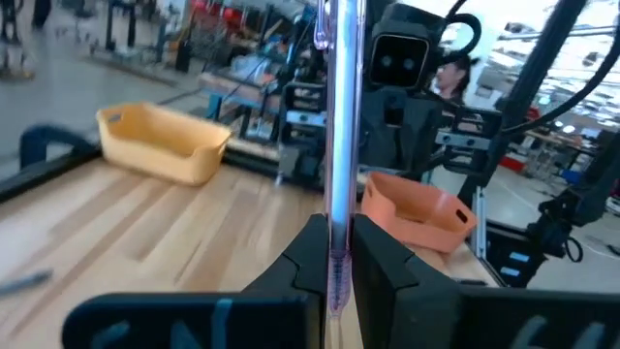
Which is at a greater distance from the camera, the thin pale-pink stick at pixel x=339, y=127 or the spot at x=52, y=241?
spot at x=52, y=241
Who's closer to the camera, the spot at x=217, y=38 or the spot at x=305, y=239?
spot at x=305, y=239
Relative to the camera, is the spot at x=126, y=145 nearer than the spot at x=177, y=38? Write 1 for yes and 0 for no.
1
